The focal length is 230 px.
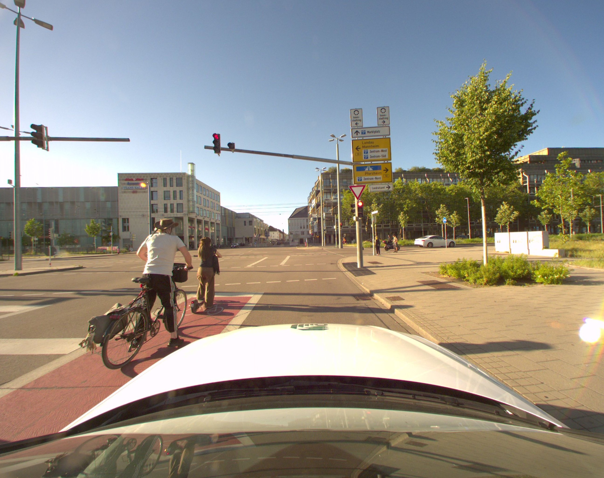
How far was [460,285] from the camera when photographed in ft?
20.2

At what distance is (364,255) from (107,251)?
4756cm

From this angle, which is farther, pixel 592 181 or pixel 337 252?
pixel 592 181

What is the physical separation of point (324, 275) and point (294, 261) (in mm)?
6286

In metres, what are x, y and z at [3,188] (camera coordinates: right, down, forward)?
(-77.68, -12.35, 58.04)

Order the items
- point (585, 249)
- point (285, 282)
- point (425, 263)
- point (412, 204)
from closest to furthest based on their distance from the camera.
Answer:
point (285, 282) < point (425, 263) < point (585, 249) < point (412, 204)

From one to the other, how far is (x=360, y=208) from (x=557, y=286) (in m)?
53.6

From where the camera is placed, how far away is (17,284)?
8329mm

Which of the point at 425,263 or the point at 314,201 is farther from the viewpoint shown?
the point at 314,201

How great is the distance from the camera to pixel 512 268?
6422mm

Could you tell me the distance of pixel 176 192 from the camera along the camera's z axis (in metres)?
61.6

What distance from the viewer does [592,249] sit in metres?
13.9

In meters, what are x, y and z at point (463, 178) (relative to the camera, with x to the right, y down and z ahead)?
(5.40, -2.01, 7.74)

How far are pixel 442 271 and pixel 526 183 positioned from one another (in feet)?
293

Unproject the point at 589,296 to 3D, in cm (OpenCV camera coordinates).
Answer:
(576, 118, 460)

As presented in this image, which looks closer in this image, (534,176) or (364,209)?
(364,209)

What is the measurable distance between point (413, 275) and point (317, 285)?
138 inches

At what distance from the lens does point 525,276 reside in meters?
6.48

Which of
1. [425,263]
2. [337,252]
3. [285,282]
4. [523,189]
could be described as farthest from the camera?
[523,189]

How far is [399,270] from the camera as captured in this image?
949 centimetres

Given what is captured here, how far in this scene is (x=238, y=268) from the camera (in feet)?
38.3

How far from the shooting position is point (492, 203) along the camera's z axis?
197 feet

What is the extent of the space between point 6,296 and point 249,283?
672 cm
